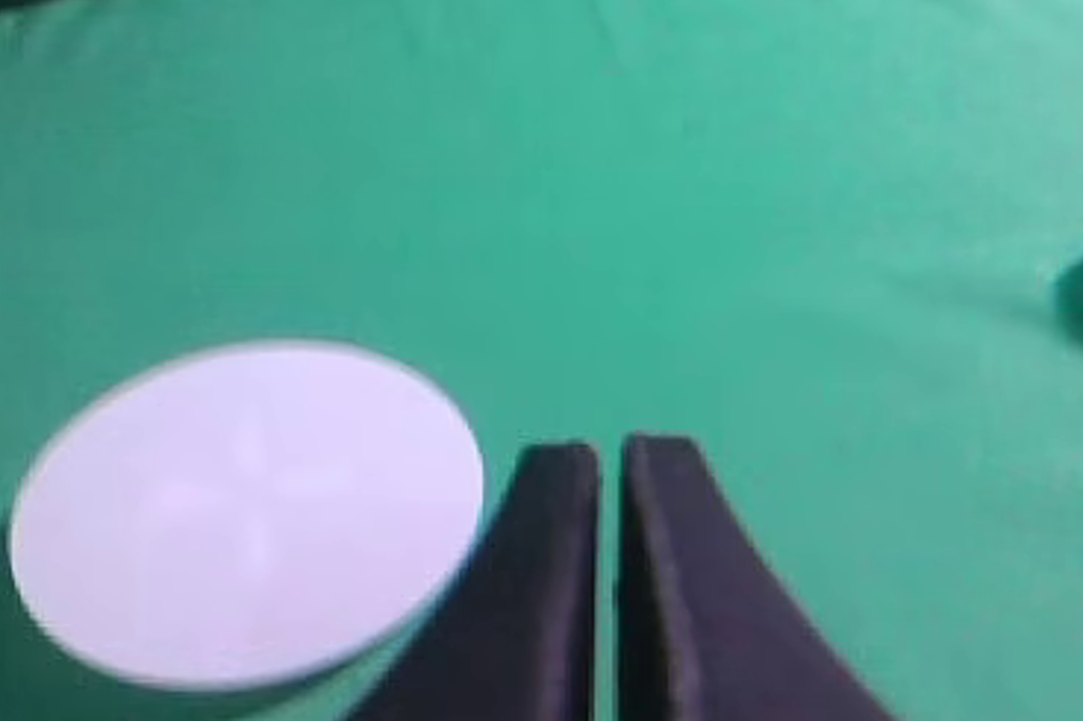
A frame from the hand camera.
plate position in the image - (248, 510)
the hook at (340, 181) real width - No hook in this image.
